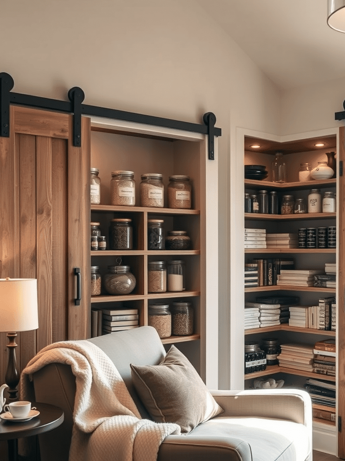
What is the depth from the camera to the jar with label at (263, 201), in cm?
422.3
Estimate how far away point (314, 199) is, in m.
4.098
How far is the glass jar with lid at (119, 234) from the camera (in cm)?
345.1
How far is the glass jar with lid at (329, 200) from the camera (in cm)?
399.6
